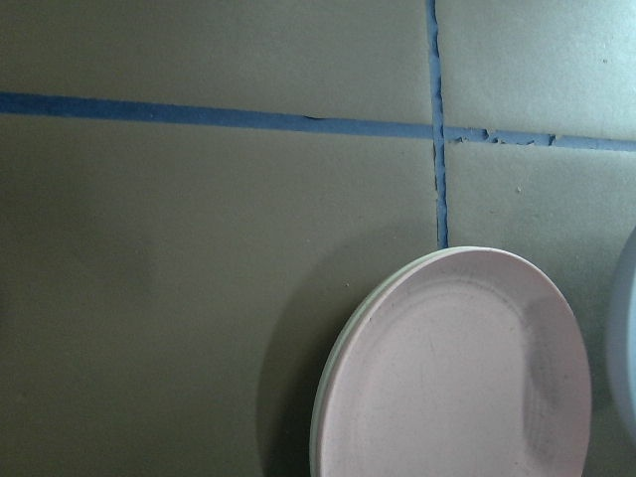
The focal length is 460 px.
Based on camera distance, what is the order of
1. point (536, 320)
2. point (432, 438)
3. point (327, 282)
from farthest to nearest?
point (536, 320) > point (432, 438) > point (327, 282)

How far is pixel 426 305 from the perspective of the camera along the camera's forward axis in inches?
12.06

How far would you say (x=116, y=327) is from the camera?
23.4 cm

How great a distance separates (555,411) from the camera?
0.350 meters

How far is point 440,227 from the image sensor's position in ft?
1.079

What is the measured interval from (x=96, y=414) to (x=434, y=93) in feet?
0.943

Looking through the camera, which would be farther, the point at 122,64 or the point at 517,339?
the point at 517,339

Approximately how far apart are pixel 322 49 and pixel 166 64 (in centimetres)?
9.6

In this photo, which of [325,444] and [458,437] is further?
[458,437]

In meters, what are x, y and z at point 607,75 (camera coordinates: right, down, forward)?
(0.262, -0.151, 0.417)

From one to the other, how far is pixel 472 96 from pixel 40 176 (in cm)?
28.6

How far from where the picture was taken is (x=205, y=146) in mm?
254

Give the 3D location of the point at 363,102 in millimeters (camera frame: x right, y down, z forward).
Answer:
(29, -90, 300)

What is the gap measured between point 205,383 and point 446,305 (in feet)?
0.539

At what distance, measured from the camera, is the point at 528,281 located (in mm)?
321

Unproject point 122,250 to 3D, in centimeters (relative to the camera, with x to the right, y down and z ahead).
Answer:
(-10.0, 0.5, 23.6)

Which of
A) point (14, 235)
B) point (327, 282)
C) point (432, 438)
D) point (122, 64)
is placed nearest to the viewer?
point (14, 235)

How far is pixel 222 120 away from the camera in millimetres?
259

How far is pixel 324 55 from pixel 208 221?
0.417 ft

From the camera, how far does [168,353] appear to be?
245 mm

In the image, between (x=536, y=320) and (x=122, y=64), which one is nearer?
(x=122, y=64)

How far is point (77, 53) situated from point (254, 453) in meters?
0.233

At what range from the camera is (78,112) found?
227mm
